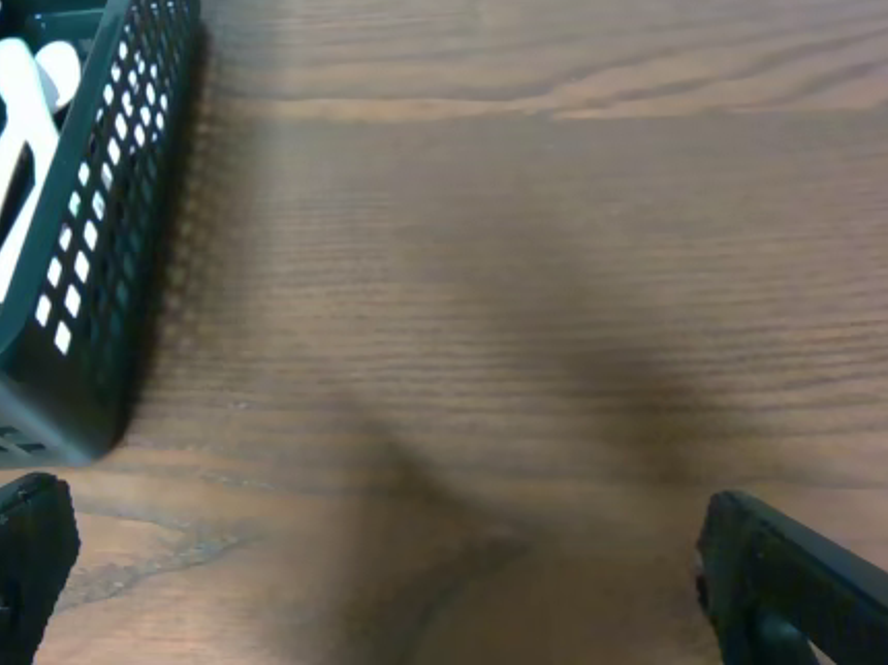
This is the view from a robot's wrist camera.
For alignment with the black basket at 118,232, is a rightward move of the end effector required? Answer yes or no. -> no
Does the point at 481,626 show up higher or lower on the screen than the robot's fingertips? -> lower
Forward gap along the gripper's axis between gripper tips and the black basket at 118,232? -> around 133 mm
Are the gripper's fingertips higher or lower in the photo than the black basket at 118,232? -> lower
